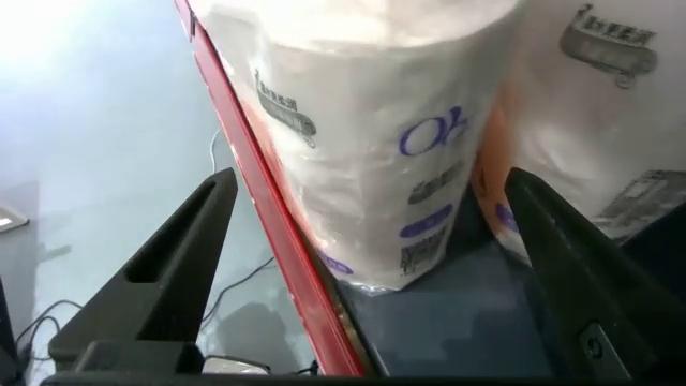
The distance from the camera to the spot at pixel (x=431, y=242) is 6.3 inches.
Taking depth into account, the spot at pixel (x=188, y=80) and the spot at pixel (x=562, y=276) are 73.6 inches apart.
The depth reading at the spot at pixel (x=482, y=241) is 8.5 inches.
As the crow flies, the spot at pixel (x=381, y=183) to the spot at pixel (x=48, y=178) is 69.6 inches.
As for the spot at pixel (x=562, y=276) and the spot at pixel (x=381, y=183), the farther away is the spot at pixel (x=381, y=183).
